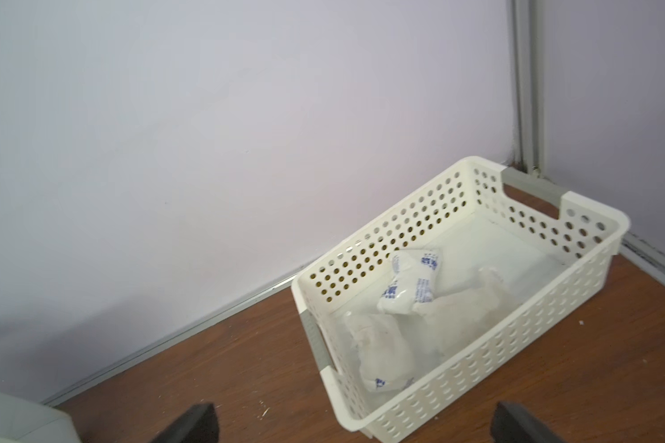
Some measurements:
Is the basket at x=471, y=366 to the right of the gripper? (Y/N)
Y
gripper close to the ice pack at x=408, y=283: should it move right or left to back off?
left
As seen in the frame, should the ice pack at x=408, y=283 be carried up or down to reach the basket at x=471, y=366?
down
